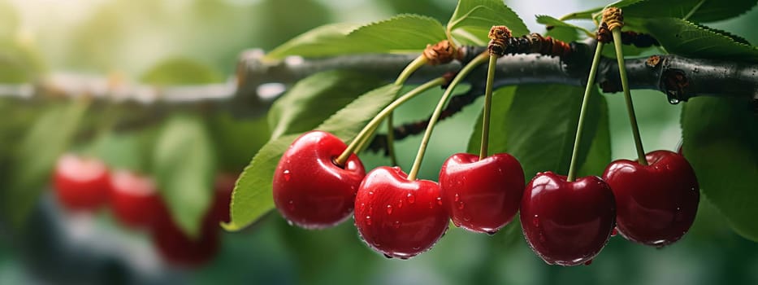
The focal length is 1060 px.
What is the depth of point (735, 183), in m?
0.291
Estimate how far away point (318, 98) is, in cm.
34.1
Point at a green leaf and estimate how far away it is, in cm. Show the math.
Location: (364, 38)
Endpoints: (266, 54), (443, 28)
Apparent size = √((443 - 266)² + (54 - 28)²) = 179 px
True size ≈ 5.5 cm
Distance from the camera = focal length · true size / apparent size = 1060 · 5.5 / 179 = 32.6 cm
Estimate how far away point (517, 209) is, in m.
0.271
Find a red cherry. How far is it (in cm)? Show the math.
Location: (654, 197)
Endpoints: (647, 153), (666, 244)
Apparent size = √((666 - 647)² + (244 - 153)²) = 93 px
True size ≈ 2.3 cm
Distance from the camera = focal length · true size / apparent size = 1060 · 2.3 / 93 = 26.2 cm
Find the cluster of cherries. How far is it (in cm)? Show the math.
Location: (487, 199)
Endpoints: (273, 190), (695, 209)
Apparent size = √((695 - 273)² + (209 - 190)²) = 422 px
True size ≈ 10.6 cm
Distance from the camera = focal length · true size / apparent size = 1060 · 10.6 / 422 = 26.6 cm
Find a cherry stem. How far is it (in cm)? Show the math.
Location: (584, 111)
Endpoints: (569, 181), (599, 41)
Apparent size = √((599 - 569)² + (181 - 41)²) = 143 px
True size ≈ 3.7 cm
Distance from the camera = focal length · true size / apparent size = 1060 · 3.7 / 143 = 27.4 cm
